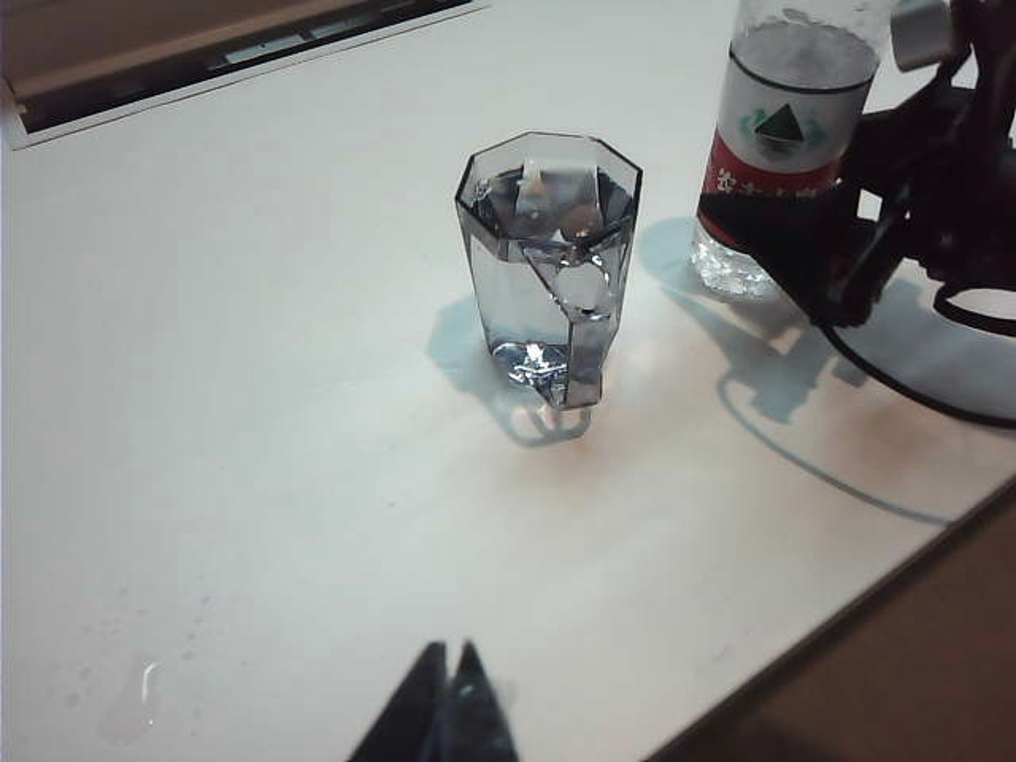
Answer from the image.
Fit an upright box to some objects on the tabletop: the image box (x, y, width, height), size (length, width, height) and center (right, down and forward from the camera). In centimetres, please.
- clear glass mug: [456, 132, 185, 278]; [9.3, 7.6, 10.7]; [1.7, -4.3, 34.1] cm

